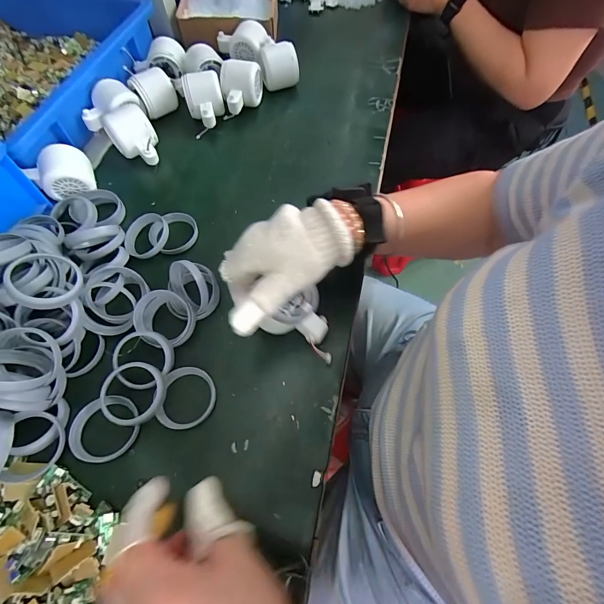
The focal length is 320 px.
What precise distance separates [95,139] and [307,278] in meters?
0.449

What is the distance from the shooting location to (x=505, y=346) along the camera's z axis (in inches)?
7.86

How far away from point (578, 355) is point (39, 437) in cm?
42.3

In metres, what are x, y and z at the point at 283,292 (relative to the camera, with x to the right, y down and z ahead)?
(-0.016, -0.008, 0.286)

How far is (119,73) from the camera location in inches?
19.92

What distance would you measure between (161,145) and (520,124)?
0.775 m

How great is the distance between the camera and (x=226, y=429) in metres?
0.311

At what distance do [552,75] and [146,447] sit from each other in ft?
2.834

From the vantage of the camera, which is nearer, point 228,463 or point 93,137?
point 228,463

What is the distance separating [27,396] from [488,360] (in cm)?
36.1

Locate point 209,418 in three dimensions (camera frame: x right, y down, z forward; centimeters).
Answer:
(-9.0, 11.3, 31.4)

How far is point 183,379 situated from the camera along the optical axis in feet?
1.101

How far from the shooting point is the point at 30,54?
0.590 metres

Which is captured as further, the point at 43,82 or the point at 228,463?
the point at 43,82

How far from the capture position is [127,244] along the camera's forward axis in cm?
41.1

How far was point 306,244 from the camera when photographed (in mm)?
278

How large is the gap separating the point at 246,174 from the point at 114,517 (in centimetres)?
41.4

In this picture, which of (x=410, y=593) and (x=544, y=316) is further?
(x=410, y=593)

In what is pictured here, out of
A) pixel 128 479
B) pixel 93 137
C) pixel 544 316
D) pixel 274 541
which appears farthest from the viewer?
pixel 93 137

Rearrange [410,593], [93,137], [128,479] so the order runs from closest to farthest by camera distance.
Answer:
1. [128,479]
2. [410,593]
3. [93,137]

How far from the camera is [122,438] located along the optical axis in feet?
1.002

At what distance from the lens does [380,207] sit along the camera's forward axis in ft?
0.961

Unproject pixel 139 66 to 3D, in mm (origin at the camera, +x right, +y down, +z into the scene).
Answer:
(-270, -390, 534)
